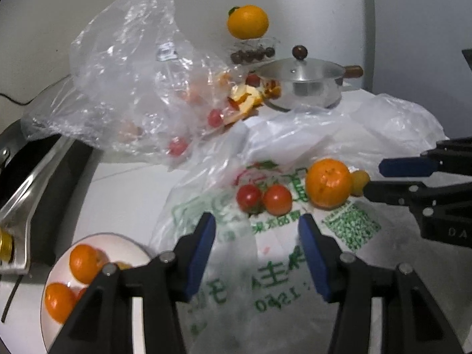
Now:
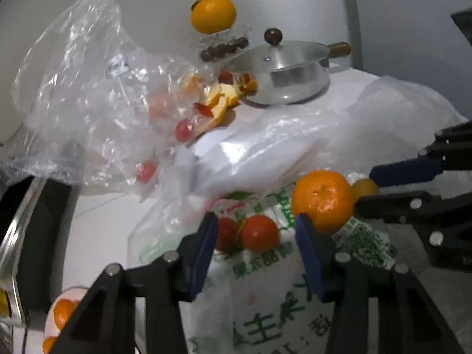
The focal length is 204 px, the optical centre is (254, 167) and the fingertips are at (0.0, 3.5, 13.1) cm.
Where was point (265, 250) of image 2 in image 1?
[280, 214]
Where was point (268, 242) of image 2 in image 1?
[283, 207]
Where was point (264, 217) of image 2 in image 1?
[282, 188]
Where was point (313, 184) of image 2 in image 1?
[324, 166]
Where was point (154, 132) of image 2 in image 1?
[191, 114]
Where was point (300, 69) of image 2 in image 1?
[318, 83]
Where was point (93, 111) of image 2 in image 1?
[139, 85]
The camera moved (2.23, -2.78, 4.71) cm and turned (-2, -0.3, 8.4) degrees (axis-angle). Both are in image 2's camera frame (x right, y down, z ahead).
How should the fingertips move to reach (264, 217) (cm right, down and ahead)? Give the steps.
In image 1: (282, 188)
Lens distortion: small
Corrected for the turn = (282, 188) rotated by (2, 0.3, -8.4) degrees = (285, 176)
Disparity in y = 176 - 217 = -41 px
Pixels from centre = 176 - 167 = 9 px
Depth = (focal length * move down - pixels from centre * move ahead) / disparity = (204 * (-2.78) - 9 * 4.71) / (-41) = (-567.12 - 42.39) / (-41) = -609.51 / (-41) = 14.9 cm
Right of the camera: about 0.7 cm
Down from the camera: about 3.8 cm
From the fingertips = (right, down, depth) - fingertips = (0.7, 3.8, 14.9) - (0.0, 3.5, 13.1) = (0.7, 0.3, 1.8) cm
Is that point where the fingertips would close? no
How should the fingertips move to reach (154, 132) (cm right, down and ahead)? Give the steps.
In image 1: (191, 114)
Lens distortion: too large to triangulate
Estimated depth: about 21.5 cm
Right of the camera: about -11.7 cm
Down from the camera: about -4.0 cm
From the fingertips = (right, down, depth) - fingertips = (-11.7, -4.0, 21.5) - (0.0, 3.5, 13.1) = (-11.7, -7.5, 8.4) cm
Is that point where the fingertips would close? no
